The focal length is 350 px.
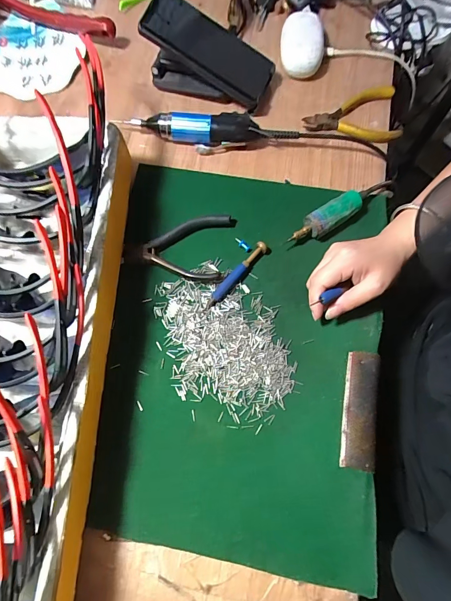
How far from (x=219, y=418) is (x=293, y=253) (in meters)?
0.209

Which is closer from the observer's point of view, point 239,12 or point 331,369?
point 331,369

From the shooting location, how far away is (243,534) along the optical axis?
0.303 m

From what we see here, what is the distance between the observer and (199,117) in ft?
1.507

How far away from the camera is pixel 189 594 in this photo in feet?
0.936

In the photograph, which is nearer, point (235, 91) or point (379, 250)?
point (379, 250)

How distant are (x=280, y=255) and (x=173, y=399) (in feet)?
0.677

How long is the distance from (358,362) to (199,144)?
0.333 metres

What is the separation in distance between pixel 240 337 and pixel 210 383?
6.0 cm

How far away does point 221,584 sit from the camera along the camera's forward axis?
0.289m

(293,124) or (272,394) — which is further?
(293,124)

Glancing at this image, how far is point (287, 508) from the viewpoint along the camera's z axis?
1.030ft

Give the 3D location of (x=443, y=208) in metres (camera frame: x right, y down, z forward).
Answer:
(0.216, -0.088, 0.365)

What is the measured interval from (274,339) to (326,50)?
426mm

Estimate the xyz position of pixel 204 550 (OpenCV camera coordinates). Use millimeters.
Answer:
(-20, 237, 298)

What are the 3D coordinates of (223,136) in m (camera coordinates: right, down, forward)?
(-0.003, -0.200, 0.461)

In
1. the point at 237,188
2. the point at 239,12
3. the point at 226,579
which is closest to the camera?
the point at 226,579

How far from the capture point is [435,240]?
0.380m

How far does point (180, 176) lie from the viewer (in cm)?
45.9

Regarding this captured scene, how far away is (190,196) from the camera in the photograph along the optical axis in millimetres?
451

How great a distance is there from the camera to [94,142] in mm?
357

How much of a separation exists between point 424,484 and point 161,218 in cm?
45.0

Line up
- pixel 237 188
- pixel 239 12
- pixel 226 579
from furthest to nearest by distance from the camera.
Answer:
pixel 239 12, pixel 237 188, pixel 226 579
